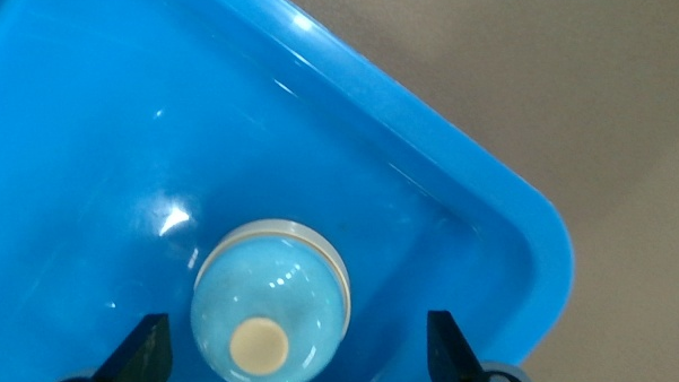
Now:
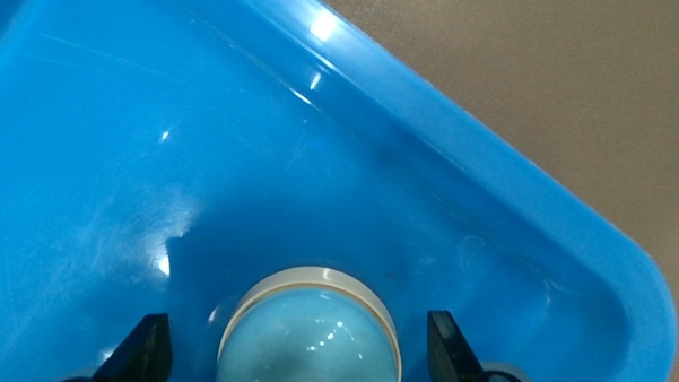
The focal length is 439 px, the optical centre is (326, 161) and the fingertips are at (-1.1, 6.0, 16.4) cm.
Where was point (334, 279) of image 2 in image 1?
[295, 230]
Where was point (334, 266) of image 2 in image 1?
[296, 219]
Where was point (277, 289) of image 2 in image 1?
[247, 236]
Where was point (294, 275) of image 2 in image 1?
[262, 225]
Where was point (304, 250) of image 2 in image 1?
[272, 206]
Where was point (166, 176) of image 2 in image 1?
[156, 144]
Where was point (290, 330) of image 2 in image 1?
[253, 269]
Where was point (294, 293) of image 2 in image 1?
[259, 240]
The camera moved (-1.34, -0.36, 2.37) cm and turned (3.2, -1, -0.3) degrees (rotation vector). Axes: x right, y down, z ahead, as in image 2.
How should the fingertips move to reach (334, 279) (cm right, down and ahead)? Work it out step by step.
Same point in image 1: (295, 230)
Lens distortion: small
Corrected for the turn = (295, 230) rotated by (-3.2, 1, 0.3) degrees = (302, 255)
Shift in x = 302 - 334 = -32 px
Pixels from centre = 302 - 326 = -24 px
Depth = (focal length * move right - pixels from centre * move ahead) / shift = (439 * (-1.34) - (-24) * 2.37) / (-32) = (-588.26 - (-56.88)) / (-32) = -531.38 / (-32) = 16.6 cm
Right of the camera = (x - centre x) * depth / focal length = (334 - 326) * 16.6 / 439 = 0.3 cm
Down from the camera = (y - centre y) * depth / focal length = (279 - 161) * 16.6 / 439 = 4.5 cm
Offset = (right, down, depth) - fingertips = (0.3, 4.5, 16.6) - (-1.1, 6.0, 16.4) = (1.4, -1.5, 0.2) cm
Would closing now pinch that exact spot? maybe
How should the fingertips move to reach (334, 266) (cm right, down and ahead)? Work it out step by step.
Same point in image 1: (296, 219)
Lens distortion: small
Corrected for the turn = (296, 219) rotated by (-3.2, 1, 0.3) degrees = (303, 244)
Shift in x = 303 - 334 = -31 px
Pixels from centre = 303 - 326 = -23 px
Depth = (focal length * move right - pixels from centre * move ahead) / shift = (439 * (-1.34) - (-23) * 2.37) / (-31) = (-588.26 - (-54.51)) / (-31) = -533.75 / (-31) = 17.2 cm
Right of the camera = (x - centre x) * depth / focal length = (334 - 326) * 17.2 / 439 = 0.3 cm
Down from the camera = (y - centre y) * depth / focal length = (266 - 161) * 17.2 / 439 = 4.1 cm
Offset = (right, down, depth) - fingertips = (0.3, 4.1, 17.2) - (-1.1, 6.0, 16.4) = (1.4, -1.9, 0.8) cm
Would closing now pinch that exact spot? maybe
